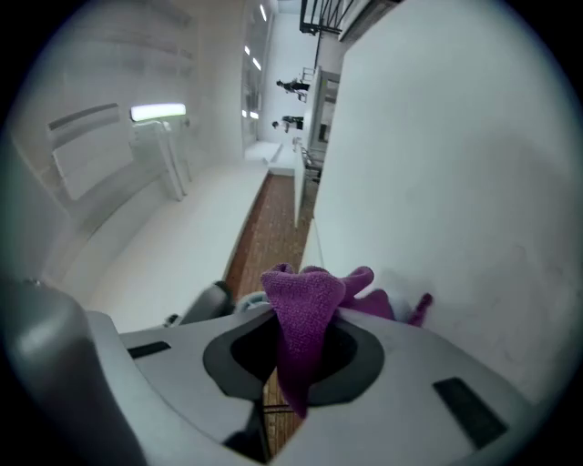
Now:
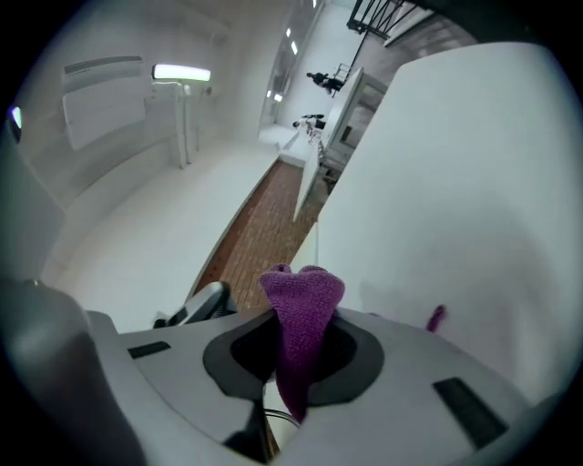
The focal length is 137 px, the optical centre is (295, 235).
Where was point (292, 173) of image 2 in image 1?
[285, 183]
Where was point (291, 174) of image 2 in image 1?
[283, 184]
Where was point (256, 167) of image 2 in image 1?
[249, 185]
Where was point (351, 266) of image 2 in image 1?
[348, 245]
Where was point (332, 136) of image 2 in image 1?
[310, 137]
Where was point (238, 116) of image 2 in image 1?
[221, 141]
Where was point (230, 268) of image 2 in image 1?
[244, 285]
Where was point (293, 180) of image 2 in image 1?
[287, 189]
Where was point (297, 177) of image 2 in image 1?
[290, 186]
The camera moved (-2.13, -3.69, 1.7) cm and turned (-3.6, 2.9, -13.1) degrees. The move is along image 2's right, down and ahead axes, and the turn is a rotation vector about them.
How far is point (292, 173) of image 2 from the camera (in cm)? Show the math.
In image 1: (285, 183)
Lens distortion: small
With the camera's turn undone = (285, 183) rotated by (3.6, -2.9, 13.1) degrees = (291, 171)
Shift in y = 171 - 173 = -2 px, too small to triangulate
Depth by eye ~ 287.1 cm
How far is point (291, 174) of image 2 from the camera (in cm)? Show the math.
In image 1: (283, 184)
Lens distortion: small
With the camera's turn undone = (283, 184) rotated by (3.6, -2.9, 13.1) degrees = (289, 172)
Shift in x = 289 - 291 = -2 px, too small to triangulate
Depth by eye ~ 281.3 cm
